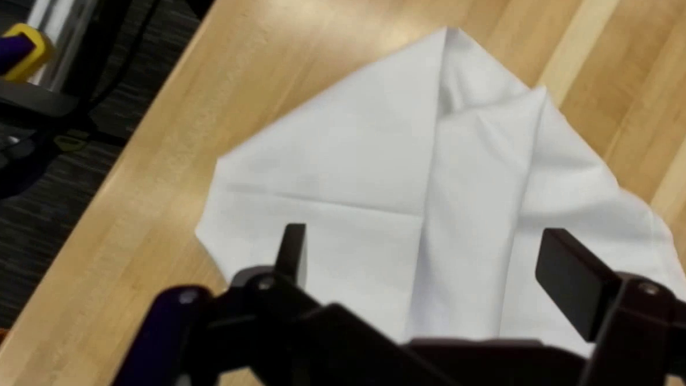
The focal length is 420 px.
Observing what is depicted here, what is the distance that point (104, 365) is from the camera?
0.338 m

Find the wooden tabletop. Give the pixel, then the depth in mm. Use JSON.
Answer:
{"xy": [167, 179], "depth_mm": 345}

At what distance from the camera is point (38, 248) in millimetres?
1268

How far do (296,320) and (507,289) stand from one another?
275 mm

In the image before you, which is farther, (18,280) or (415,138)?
(18,280)

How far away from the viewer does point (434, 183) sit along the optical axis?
34.1 centimetres

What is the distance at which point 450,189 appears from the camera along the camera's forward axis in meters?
0.336

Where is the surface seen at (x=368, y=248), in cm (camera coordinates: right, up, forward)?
(2.1, -4.4, 33.9)

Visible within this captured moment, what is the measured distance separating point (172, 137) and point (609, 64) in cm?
36.9

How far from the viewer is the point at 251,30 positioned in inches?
13.82

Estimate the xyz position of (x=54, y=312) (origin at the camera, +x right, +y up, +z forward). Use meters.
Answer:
(-0.229, -0.095, 0.340)

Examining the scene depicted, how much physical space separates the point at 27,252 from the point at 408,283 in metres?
1.366

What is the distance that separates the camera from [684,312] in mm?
111

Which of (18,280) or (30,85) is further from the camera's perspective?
(18,280)

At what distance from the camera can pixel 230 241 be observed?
33.5 cm

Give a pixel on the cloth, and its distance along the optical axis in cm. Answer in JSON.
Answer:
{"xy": [469, 219], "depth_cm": 32.5}

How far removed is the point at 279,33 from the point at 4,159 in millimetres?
270

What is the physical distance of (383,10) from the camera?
35.5 cm
